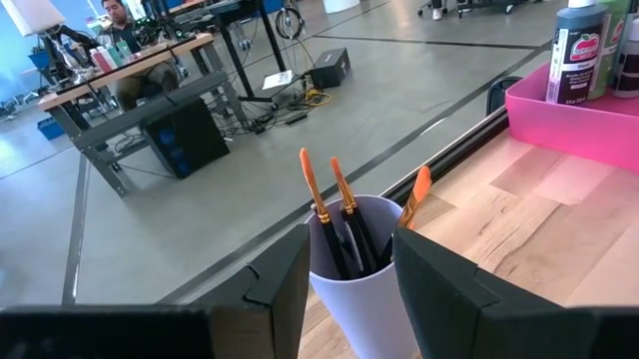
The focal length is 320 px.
Compare the depth of the cup located at (355, 289) and the surface at (73, 275); which is closer to the camera? Format: JSON -> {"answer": "cup located at (355, 289)"}
Is the surface at (184, 187) nearer to the point the photo was taken from than the surface at (582, 229)? Format: JSON -> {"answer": false}
Range to the surface at (229, 162) (cm)? Format: JSON -> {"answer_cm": 250}
What distance separates the surface at (131, 104) from the camera (cm)? Format: JSON -> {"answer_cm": 257}
